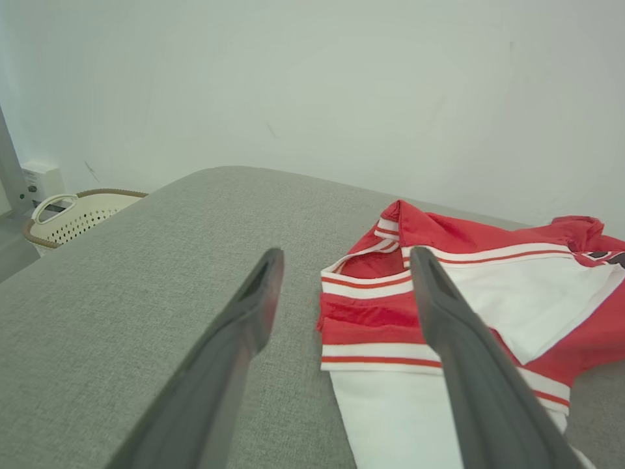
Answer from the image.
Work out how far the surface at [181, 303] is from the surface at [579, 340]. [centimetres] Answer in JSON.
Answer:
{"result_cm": 26.2}
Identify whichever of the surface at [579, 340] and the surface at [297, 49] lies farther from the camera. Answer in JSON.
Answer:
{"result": "surface at [297, 49]"}
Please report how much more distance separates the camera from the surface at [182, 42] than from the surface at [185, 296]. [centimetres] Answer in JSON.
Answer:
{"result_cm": 34.4}
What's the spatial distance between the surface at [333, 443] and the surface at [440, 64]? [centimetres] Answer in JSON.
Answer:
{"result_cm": 55.6}
